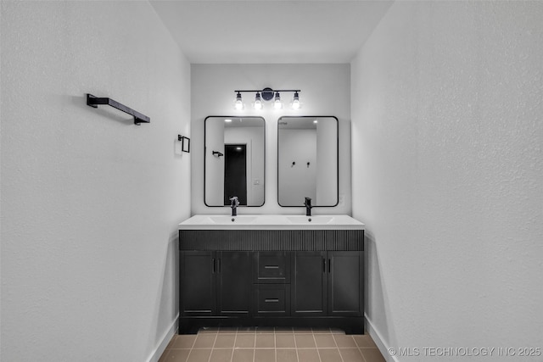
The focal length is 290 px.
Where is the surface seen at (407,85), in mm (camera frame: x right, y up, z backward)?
(833, 586, -1797)

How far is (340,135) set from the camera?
3109 millimetres

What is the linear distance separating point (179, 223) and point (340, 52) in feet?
7.22

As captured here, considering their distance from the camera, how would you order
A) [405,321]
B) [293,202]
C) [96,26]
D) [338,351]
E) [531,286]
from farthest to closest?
[293,202] → [338,351] → [405,321] → [96,26] → [531,286]

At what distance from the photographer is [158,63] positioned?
2.16 m

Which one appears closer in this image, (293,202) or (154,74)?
(154,74)

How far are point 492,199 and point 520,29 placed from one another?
590mm

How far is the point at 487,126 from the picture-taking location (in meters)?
1.12

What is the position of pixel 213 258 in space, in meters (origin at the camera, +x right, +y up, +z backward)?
(-0.51, -0.67, -2.56)

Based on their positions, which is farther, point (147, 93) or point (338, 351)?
point (338, 351)

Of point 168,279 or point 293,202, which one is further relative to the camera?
point 293,202

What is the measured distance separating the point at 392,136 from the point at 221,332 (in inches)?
84.2

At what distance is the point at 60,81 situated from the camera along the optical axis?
3.71ft

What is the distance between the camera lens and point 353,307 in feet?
8.44

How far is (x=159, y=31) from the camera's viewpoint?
2.17m

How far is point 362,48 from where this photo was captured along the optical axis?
105 inches

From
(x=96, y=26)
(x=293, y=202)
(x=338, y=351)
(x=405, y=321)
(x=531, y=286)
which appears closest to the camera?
(x=531, y=286)

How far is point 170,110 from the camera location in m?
2.44

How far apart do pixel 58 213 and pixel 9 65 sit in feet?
1.72

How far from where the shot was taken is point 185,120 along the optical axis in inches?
114

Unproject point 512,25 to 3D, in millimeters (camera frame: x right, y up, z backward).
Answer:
(831, 536, -1015)

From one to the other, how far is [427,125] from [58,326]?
1904mm

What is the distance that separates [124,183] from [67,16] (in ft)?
2.65
